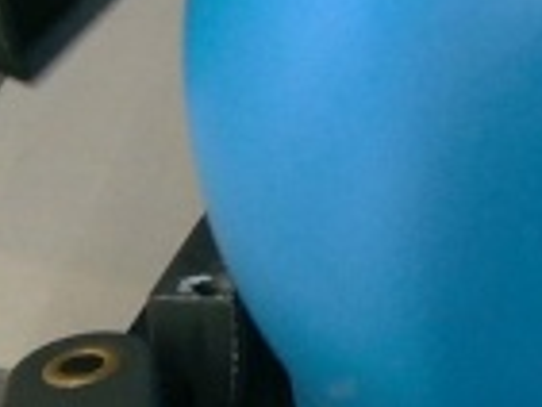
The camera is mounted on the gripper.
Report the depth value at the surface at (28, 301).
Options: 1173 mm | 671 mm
1173 mm
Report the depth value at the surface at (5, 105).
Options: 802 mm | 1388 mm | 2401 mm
1388 mm
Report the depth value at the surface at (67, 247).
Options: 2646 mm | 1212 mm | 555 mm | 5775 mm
1212 mm
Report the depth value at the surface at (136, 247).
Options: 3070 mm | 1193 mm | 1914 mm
1193 mm
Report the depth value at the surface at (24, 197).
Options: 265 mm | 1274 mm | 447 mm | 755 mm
1274 mm
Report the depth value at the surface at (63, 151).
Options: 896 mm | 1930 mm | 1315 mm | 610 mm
1315 mm
